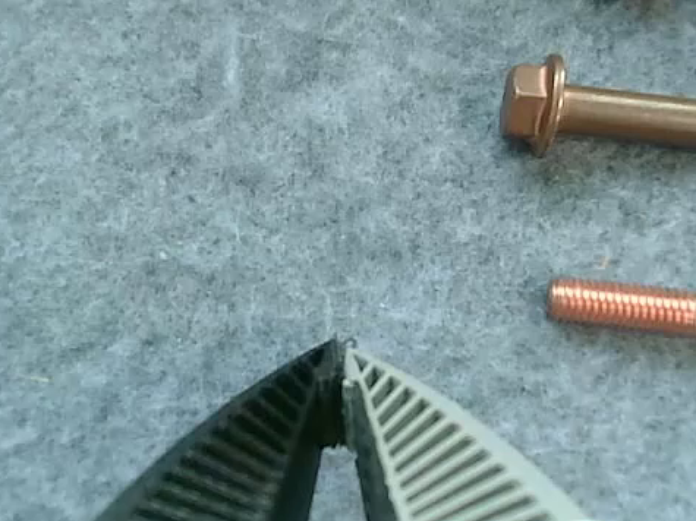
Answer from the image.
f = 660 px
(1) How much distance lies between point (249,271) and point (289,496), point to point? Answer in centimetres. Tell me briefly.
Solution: approx 6.3 cm
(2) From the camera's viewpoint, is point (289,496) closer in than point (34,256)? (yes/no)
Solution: yes
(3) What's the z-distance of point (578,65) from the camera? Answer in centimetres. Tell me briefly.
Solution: I'd say 14.3 cm.
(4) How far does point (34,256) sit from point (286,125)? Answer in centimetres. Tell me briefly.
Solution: 6.5 cm
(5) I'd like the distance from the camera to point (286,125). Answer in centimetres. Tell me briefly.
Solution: It's about 15.0 cm away.
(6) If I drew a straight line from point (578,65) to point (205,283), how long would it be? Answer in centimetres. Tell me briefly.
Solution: Roughly 9.5 cm.
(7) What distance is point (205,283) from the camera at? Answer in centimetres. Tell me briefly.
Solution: It's about 14.9 cm away.
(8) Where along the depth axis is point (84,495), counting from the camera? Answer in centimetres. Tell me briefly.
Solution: About 14.7 cm from the camera.
